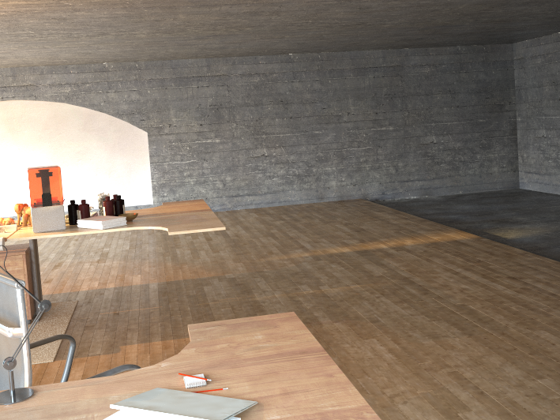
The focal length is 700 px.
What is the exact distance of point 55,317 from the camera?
5522mm

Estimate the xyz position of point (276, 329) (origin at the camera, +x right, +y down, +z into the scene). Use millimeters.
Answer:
(-10, 390, 2307)

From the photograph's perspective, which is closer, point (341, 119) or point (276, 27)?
point (276, 27)

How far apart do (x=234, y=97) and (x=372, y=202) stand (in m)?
2.83

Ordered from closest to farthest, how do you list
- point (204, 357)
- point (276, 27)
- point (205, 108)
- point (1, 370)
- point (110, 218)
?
point (204, 357) < point (1, 370) < point (110, 218) < point (276, 27) < point (205, 108)

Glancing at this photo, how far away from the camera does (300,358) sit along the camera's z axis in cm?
201

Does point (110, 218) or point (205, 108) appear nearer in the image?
point (110, 218)

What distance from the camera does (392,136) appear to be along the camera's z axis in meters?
12.0

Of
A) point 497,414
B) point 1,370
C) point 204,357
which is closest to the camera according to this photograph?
point 204,357

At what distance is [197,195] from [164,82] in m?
1.90

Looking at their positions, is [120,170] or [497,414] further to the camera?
[120,170]

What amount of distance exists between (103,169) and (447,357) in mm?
8464

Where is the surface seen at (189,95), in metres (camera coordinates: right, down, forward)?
(-1.47, -1.85, 11.24)

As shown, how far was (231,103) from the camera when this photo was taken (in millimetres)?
11377

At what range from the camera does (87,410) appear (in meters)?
1.76

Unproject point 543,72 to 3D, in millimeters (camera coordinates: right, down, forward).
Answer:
(4356, -2281, 11365)

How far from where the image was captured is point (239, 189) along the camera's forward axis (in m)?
11.6

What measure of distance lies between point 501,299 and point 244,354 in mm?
3522

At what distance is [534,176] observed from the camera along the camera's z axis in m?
12.0

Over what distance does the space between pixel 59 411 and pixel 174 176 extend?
9.70 meters

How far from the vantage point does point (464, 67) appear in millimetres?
12054

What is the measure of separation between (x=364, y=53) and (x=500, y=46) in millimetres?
2518

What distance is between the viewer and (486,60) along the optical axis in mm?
12115
